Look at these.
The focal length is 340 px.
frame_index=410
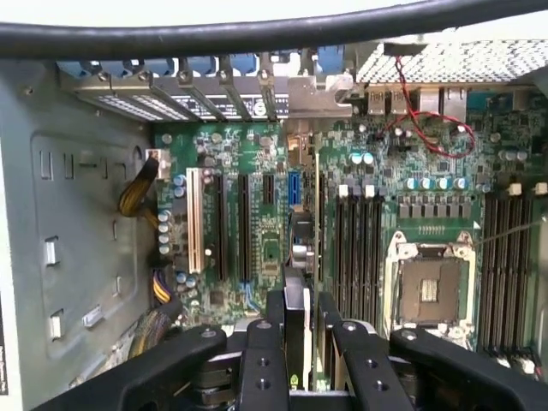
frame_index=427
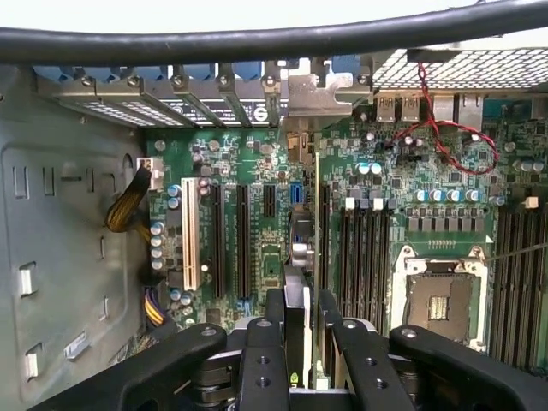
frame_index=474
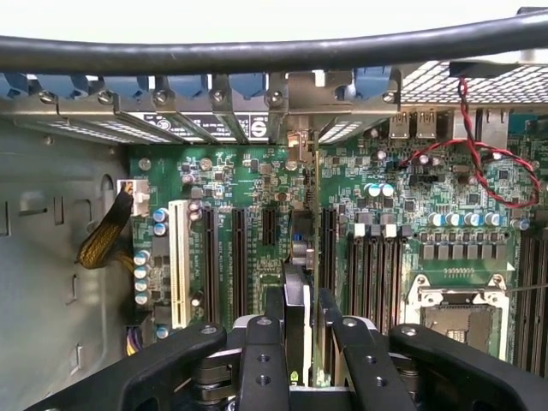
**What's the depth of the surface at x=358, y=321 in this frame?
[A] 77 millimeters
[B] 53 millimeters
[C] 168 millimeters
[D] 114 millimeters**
D

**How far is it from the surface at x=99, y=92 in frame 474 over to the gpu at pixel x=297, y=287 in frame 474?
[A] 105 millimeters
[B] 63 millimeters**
A

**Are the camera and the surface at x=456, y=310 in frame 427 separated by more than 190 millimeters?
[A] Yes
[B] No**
A

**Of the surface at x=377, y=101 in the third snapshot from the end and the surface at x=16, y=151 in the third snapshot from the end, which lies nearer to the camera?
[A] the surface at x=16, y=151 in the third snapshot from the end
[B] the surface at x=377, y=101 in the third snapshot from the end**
A

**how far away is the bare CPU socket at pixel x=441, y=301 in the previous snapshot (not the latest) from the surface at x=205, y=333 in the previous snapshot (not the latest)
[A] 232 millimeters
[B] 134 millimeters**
A

